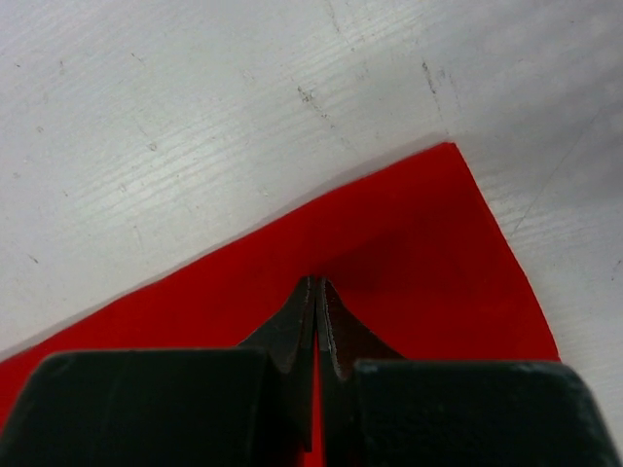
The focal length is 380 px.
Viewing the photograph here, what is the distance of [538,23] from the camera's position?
0.119m

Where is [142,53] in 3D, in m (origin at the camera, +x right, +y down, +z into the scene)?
(-0.066, -0.069, 0.141)

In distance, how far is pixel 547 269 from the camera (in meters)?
0.145

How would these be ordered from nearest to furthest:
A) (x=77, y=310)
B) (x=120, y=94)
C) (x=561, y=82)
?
(x=561, y=82) < (x=120, y=94) < (x=77, y=310)

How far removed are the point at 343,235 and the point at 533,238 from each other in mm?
71

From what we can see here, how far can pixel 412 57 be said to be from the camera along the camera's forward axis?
12.8cm

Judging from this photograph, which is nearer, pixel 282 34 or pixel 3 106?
pixel 282 34

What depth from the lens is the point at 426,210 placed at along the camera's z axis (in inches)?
5.56

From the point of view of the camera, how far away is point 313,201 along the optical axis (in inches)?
5.91

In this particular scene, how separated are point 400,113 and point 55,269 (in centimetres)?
17.4

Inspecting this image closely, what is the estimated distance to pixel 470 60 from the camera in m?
0.125

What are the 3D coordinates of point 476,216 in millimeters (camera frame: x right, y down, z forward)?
(58, -8, 140)

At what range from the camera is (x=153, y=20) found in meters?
0.137

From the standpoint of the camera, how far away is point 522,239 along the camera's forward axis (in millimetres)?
143

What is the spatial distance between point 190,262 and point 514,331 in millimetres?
139

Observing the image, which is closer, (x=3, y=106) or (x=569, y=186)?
(x=569, y=186)

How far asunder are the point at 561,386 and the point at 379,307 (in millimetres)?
127
